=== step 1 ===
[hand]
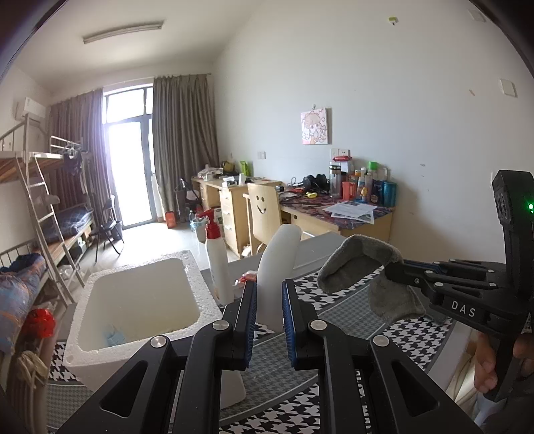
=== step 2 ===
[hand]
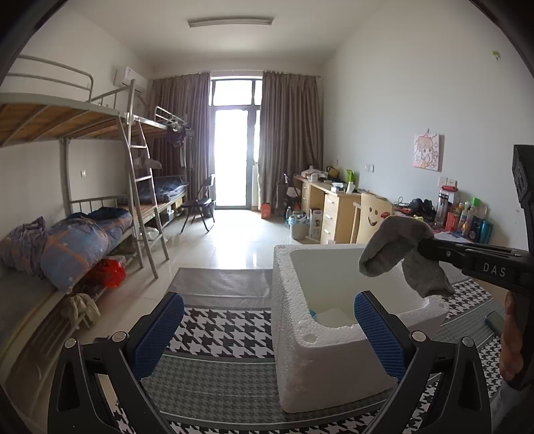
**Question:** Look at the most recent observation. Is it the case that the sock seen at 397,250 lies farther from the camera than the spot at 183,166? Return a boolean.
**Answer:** False

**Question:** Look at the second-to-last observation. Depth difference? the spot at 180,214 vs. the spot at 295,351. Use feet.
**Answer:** 10.1

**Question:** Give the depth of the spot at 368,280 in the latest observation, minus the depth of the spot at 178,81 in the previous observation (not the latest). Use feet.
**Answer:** -8.0

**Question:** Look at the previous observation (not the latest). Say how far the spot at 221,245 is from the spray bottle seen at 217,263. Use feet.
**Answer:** 0.1

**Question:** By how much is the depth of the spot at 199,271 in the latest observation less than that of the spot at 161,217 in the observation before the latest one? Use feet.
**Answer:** 9.6

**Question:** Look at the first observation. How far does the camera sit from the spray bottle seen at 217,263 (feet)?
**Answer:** 1.2

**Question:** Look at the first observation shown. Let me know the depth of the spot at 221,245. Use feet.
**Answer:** 1.2

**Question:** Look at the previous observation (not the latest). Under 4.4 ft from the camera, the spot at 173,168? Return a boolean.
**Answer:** False

